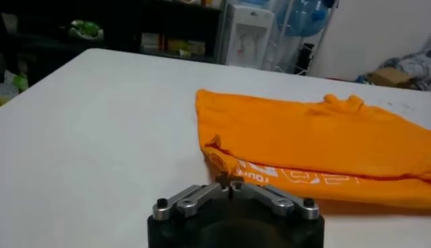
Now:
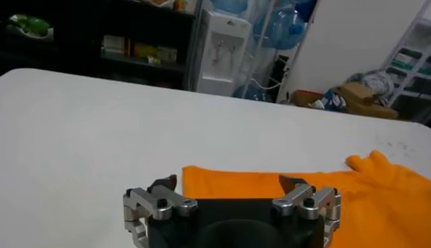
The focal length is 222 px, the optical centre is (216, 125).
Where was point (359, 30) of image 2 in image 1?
[393, 12]
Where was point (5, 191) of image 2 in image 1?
[98, 106]
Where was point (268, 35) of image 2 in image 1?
[291, 23]
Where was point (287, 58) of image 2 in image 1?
[313, 45]
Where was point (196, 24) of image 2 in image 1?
[222, 18]
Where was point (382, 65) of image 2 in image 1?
[420, 49]
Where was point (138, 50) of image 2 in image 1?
[171, 45]
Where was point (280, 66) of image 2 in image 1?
[305, 54]
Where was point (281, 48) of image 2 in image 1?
[304, 35]
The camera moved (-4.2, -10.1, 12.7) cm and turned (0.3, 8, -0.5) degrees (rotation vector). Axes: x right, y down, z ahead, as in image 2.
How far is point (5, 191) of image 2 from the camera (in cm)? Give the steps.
Match in image 1: (98, 106)
Lens distortion: small
Without the rotation = (98, 106) rotated by (-0.3, -8, 0.5) degrees = (55, 104)
Parallax in y = 104 − 191 = -87 px
Pixels from centre = 104 − 125 = -21 px
Depth = (focal length × move down − pixels from centre × move ahead) / parallax = (222 × (-10.1) − (-21) × 12.7) / (-87) = (-2242.2 − (-266.7)) / (-87) = -1975.5 / (-87) = 22.7 cm
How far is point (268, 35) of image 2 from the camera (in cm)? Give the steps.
Match in image 1: (291, 23)
Lens distortion: small
Without the rotation = (291, 23) rotated by (-0.3, -8, 0.5) degrees = (259, 29)
Parallax in x = 259 − 268 = -9 px, too small to triangulate
Depth by eye ≈ 155.1 cm
